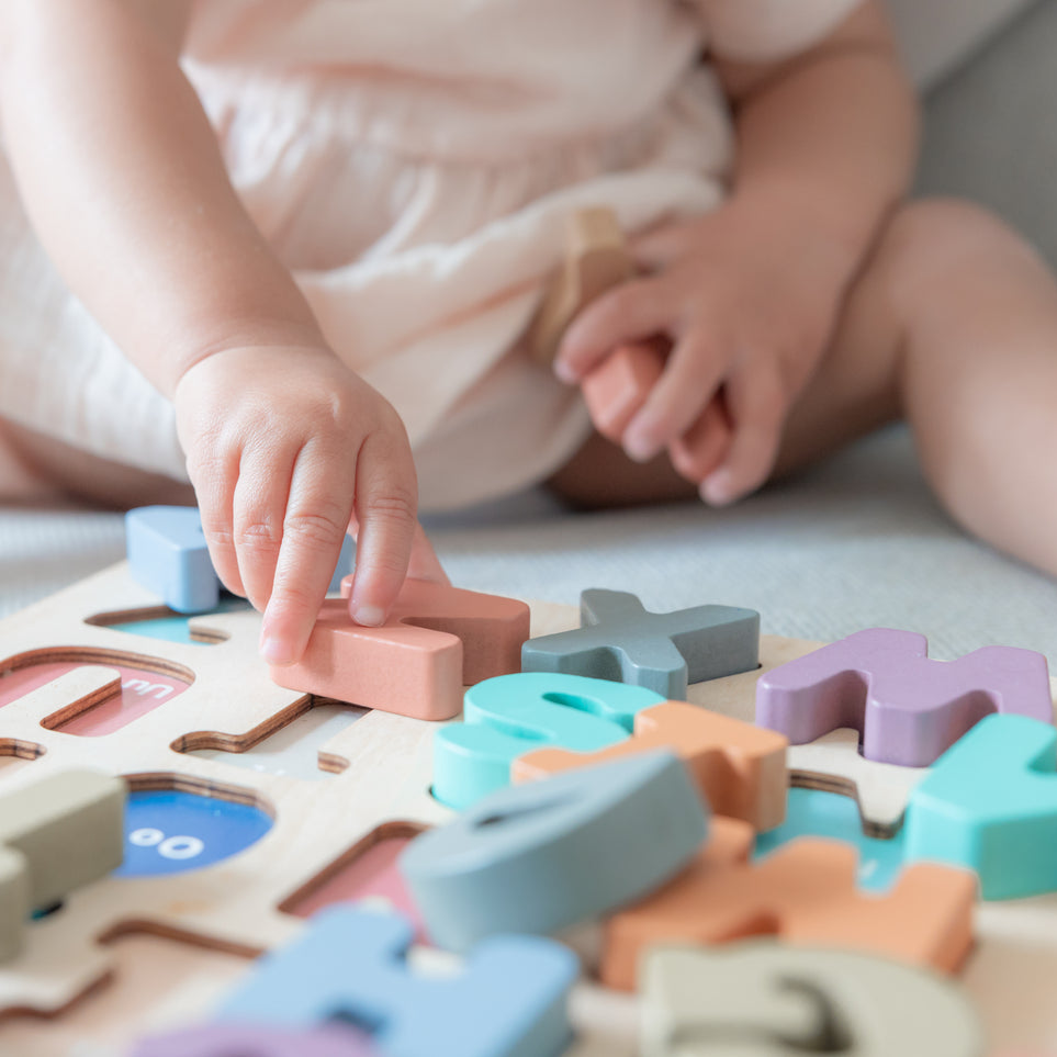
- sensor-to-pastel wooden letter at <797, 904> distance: 0.291 meters
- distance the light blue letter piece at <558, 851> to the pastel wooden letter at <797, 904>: 0.038 meters
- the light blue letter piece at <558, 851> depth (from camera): 0.277 meters
